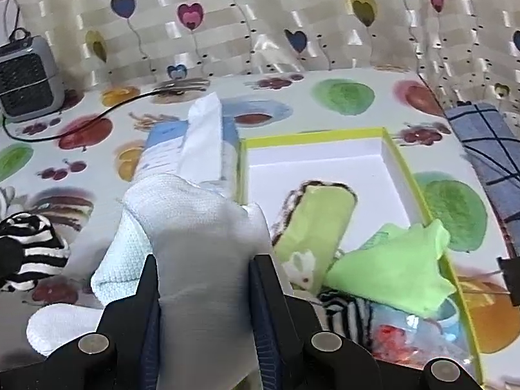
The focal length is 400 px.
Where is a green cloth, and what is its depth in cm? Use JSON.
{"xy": [397, 264], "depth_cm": 23.6}
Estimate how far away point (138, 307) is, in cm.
9.2
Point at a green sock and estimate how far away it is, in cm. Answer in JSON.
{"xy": [320, 219], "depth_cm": 28.9}
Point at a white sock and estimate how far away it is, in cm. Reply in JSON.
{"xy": [191, 245], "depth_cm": 10.9}
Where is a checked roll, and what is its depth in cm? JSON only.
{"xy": [510, 168], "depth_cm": 54.8}
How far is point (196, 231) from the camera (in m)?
0.112
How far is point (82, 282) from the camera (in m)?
0.326
